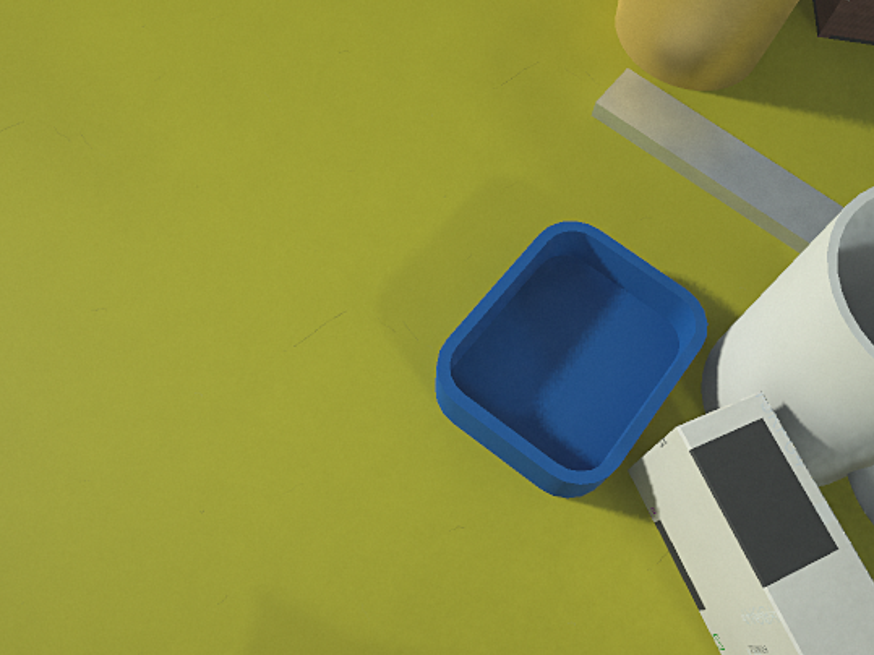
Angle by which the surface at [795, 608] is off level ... 0°
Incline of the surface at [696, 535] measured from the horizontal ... 90°
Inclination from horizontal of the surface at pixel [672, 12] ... 87°
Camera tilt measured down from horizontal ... 65°
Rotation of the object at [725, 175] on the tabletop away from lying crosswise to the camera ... 39°
